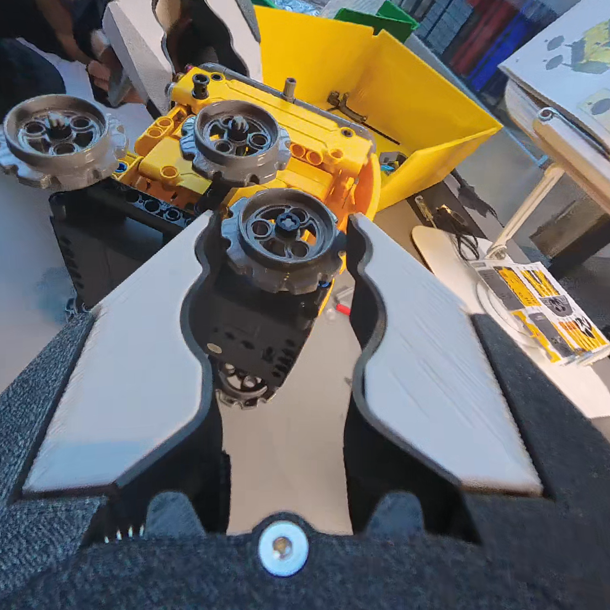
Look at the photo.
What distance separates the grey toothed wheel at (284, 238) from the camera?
13.4 centimeters from the camera.
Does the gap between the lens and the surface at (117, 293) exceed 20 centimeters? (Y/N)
N.
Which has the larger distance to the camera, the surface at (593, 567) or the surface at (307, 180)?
It would be the surface at (307, 180).
